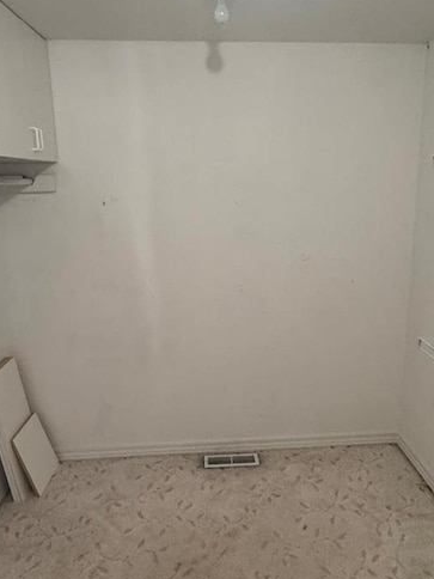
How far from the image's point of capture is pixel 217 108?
2.58 meters

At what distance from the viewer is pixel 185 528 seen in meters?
2.33

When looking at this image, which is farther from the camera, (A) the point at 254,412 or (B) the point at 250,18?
(A) the point at 254,412

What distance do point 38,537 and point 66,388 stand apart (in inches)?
33.5

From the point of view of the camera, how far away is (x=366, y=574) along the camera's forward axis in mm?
1982

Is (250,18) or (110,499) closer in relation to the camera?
(250,18)

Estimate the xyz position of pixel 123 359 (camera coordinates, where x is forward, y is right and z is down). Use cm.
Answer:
(288, -57, 43)

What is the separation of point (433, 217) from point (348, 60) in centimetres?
96

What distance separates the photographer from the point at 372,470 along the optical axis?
8.94 ft

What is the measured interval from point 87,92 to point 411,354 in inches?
93.9

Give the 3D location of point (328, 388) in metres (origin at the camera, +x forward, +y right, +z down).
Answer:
(2.94, 0.72, 0.64)

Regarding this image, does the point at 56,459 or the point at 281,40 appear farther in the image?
the point at 56,459

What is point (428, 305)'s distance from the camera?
2.56 metres

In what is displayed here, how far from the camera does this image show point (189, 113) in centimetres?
258

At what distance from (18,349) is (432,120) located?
8.79 feet

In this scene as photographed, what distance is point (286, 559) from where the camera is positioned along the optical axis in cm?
209

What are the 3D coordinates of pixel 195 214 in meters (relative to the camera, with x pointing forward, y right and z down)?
(2.70, -0.12, -0.42)

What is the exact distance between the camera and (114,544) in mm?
2246

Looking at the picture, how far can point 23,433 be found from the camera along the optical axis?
265 centimetres

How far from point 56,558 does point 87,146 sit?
208cm

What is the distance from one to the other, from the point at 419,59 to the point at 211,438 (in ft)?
8.32
